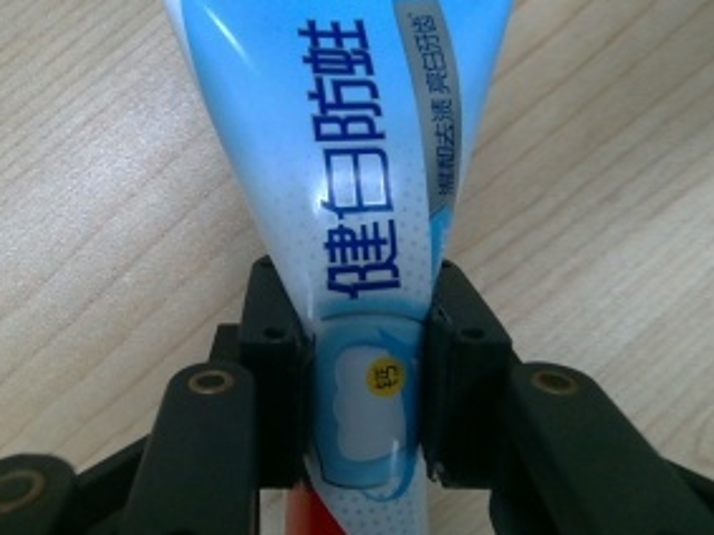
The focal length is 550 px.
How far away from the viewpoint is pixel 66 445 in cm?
12.2

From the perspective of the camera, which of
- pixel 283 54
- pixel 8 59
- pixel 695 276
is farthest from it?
pixel 695 276

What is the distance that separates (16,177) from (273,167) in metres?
0.07

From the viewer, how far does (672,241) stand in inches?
5.15

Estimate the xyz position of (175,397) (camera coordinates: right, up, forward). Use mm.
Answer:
(-23, -16, 67)

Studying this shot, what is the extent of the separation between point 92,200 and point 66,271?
17mm

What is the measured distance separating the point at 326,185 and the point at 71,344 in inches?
3.12

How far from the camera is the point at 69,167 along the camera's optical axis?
11.1 cm

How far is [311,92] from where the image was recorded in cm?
7.4

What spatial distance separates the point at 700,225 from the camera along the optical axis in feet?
0.43

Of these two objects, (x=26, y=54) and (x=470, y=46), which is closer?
(x=470, y=46)

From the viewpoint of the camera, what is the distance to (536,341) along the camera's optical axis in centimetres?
13.1

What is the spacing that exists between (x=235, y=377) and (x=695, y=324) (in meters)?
0.11

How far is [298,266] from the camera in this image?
7.9cm

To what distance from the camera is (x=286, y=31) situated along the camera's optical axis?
0.239 feet

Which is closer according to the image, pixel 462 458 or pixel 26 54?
pixel 462 458

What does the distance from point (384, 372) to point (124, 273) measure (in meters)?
0.07

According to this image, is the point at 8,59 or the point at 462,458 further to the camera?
the point at 8,59

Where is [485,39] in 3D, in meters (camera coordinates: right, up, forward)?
(0.018, 0.032, 0.079)

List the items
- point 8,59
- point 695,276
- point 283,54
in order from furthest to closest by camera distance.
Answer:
point 695,276 > point 8,59 > point 283,54

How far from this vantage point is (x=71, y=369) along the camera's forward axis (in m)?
0.12

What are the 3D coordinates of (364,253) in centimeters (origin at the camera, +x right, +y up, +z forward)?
(0.1, 0.2, 7.8)

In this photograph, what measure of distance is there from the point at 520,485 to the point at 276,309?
4.2 cm
